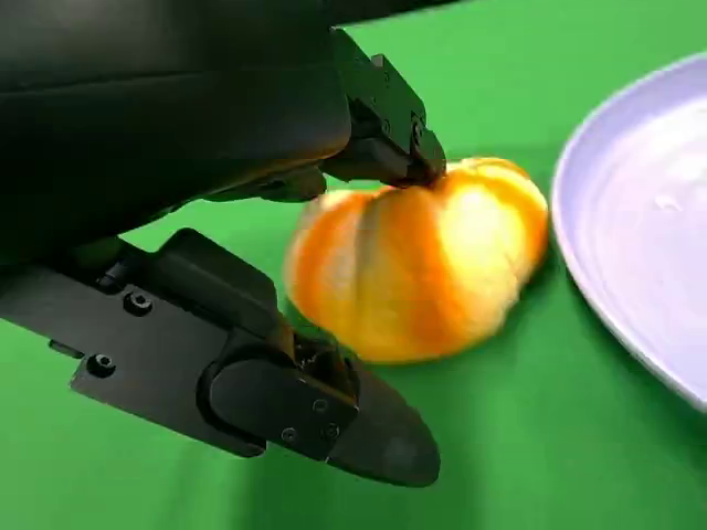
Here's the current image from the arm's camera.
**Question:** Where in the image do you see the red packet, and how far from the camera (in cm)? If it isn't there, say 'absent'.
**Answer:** absent

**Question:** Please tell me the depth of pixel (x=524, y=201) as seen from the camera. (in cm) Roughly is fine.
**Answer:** 16

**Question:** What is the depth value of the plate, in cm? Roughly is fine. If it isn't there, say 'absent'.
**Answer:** 16

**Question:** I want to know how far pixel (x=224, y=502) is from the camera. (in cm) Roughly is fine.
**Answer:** 15

